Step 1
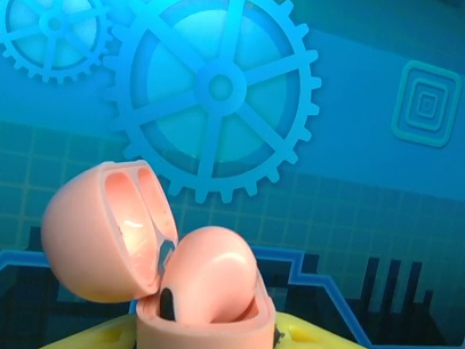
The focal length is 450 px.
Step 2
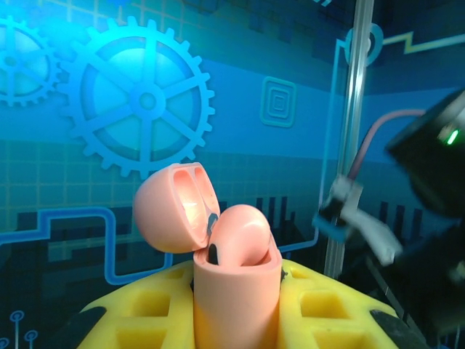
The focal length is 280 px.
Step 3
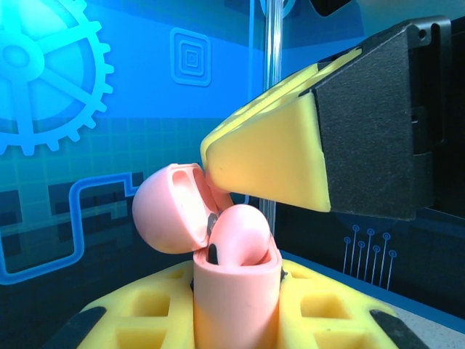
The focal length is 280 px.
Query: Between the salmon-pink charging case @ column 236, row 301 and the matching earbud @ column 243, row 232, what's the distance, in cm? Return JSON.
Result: {"value_cm": 1.6}
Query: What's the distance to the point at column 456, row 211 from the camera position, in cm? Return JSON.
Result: {"value_cm": 9.7}
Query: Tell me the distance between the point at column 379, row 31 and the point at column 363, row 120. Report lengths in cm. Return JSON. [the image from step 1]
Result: {"value_cm": 12.5}
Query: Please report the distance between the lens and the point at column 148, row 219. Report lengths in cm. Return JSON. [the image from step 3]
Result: {"value_cm": 6.9}
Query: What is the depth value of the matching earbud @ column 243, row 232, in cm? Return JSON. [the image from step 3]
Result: {"value_cm": 6.9}
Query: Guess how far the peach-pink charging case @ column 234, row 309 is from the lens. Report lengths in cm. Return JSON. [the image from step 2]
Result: {"value_cm": 6.2}
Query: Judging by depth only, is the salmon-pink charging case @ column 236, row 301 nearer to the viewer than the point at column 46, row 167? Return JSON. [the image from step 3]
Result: {"value": true}
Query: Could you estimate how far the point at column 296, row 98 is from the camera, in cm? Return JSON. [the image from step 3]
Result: {"value_cm": 7.9}
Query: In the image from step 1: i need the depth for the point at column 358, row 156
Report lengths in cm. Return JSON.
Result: {"value_cm": 65.1}
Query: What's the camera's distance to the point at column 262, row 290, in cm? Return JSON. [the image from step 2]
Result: {"value_cm": 6.2}
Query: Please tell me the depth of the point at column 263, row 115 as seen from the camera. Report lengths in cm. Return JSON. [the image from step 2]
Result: {"value_cm": 68.6}
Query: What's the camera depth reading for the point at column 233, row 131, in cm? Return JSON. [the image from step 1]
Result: {"value_cm": 57.0}
